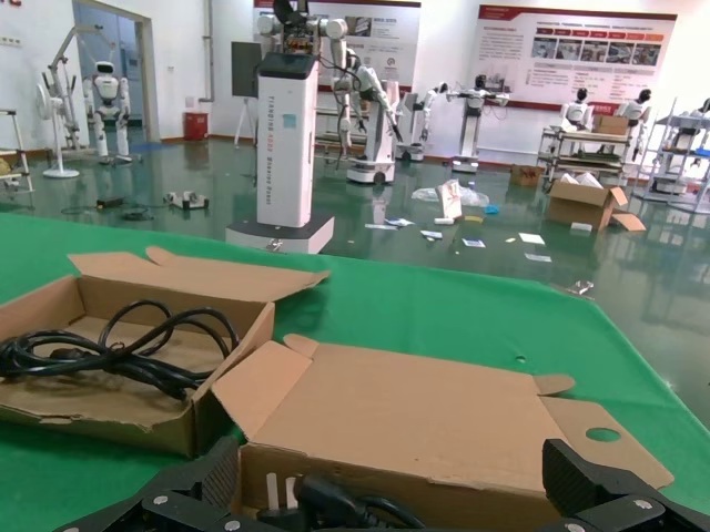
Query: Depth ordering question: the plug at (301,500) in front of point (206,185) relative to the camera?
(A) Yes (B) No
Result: (A) Yes
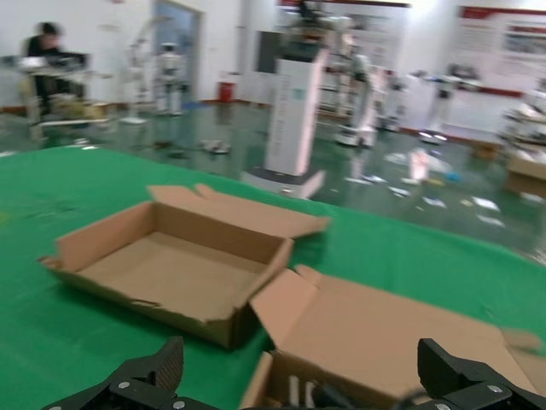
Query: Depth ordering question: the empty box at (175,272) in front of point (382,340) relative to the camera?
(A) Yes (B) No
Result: (B) No
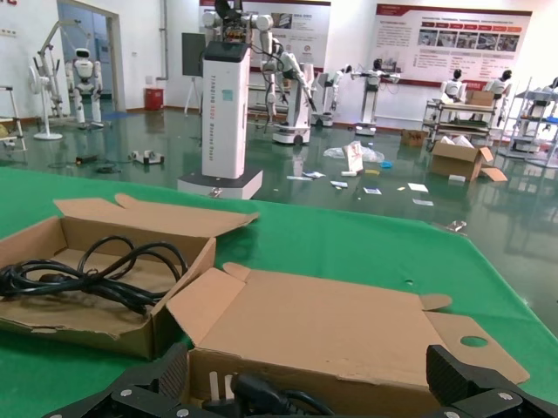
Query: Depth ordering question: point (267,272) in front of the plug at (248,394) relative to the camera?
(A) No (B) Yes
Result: (A) No
